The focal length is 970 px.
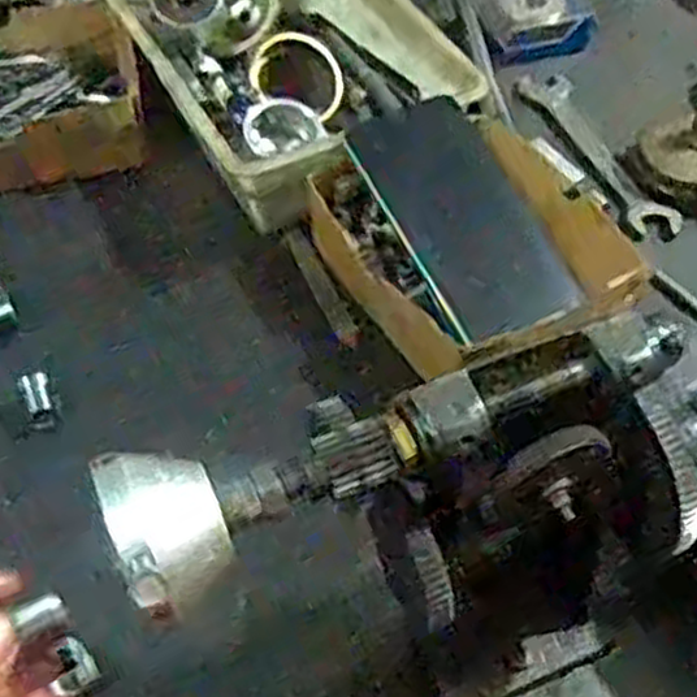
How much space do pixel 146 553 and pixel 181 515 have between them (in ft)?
0.049

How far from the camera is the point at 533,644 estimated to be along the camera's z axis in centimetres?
42.6

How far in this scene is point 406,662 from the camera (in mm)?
417

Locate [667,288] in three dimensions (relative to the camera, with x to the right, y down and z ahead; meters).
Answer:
(0.194, -0.037, 0.584)

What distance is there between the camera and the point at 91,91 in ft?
2.193

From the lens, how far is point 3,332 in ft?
1.795

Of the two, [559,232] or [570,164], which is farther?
[570,164]

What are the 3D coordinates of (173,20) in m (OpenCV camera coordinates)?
(-0.116, -0.217, 0.657)

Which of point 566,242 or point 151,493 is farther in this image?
point 566,242

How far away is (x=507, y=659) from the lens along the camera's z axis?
0.423 m

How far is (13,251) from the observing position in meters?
0.583

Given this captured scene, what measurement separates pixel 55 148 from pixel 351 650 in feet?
1.232

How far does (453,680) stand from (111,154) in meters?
0.390

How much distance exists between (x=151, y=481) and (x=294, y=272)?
0.326m

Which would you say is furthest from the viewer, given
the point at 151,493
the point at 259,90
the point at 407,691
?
the point at 259,90

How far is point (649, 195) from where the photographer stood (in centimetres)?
63.0

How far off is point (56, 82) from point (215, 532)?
470 mm

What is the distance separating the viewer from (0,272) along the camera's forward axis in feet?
1.883

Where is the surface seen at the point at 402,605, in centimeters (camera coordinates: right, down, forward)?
(2.4, 11.4, 42.6)

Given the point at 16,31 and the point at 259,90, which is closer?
the point at 259,90

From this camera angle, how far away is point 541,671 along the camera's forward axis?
1.385 feet

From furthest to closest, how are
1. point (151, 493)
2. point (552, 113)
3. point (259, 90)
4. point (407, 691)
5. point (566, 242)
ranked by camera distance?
1. point (552, 113)
2. point (259, 90)
3. point (566, 242)
4. point (407, 691)
5. point (151, 493)

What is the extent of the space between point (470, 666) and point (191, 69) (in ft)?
1.494
